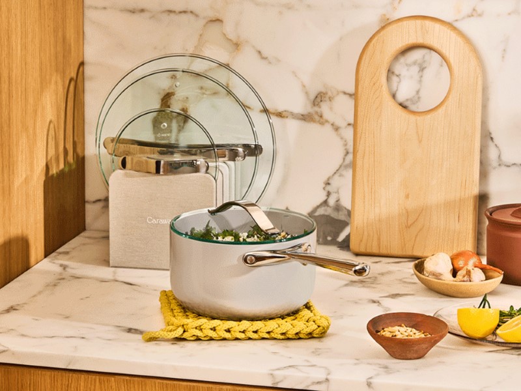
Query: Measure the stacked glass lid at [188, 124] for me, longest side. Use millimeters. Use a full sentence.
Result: The span of the stacked glass lid at [188, 124] along its longest direction is 291 millimeters.
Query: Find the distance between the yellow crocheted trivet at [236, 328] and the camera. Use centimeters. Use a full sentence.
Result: The z-distance from the camera to the yellow crocheted trivet at [236, 328] is 145.6 centimeters.
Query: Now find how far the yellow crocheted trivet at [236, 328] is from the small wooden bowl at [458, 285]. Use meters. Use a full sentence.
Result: A straight line from the small wooden bowl at [458, 285] to the yellow crocheted trivet at [236, 328] would be 0.359 meters long.
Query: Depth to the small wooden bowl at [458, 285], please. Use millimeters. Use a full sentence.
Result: Measured from the camera, the small wooden bowl at [458, 285] is 1604 millimeters away.
